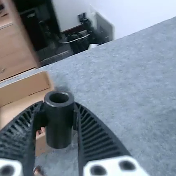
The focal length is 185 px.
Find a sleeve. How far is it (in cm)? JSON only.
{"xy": [58, 119], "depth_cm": 12.0}
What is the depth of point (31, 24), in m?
1.410
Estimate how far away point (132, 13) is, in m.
0.835
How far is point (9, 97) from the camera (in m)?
0.510
